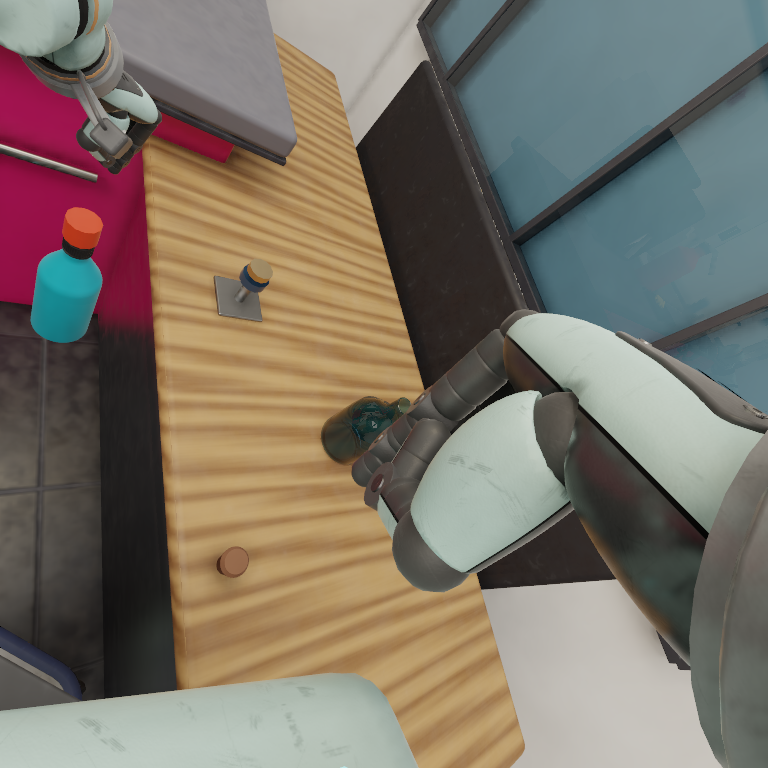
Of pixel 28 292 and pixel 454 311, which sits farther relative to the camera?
pixel 28 292

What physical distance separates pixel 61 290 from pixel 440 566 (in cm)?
60.1

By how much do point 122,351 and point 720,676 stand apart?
1223 mm

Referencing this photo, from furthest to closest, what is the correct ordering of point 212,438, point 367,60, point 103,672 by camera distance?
point 367,60, point 103,672, point 212,438

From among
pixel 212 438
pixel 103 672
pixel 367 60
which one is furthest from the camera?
pixel 367 60

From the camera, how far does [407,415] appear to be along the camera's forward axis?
137mm

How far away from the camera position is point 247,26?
3.002 ft

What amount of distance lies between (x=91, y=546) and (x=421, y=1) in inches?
92.34

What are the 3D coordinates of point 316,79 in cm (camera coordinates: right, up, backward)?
(-22.6, 101.7, -139.1)

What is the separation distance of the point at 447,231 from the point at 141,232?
29.52 inches

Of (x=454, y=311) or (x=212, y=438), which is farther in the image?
(x=454, y=311)

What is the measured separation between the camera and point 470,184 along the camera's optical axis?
1080mm

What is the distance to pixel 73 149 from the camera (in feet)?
2.78

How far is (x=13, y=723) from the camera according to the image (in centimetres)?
6.6

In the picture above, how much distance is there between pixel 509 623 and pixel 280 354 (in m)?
1.15

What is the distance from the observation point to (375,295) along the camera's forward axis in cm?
113.0

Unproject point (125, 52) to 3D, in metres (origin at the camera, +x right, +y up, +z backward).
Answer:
(-0.411, 0.528, -0.663)

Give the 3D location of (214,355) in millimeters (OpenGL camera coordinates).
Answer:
(-305, 51, -750)

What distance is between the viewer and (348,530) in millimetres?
786

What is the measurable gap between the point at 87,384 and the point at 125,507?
20.84 inches

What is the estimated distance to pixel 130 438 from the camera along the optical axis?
93.7 centimetres

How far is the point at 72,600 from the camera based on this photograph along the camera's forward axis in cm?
105.2

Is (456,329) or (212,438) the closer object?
(212,438)
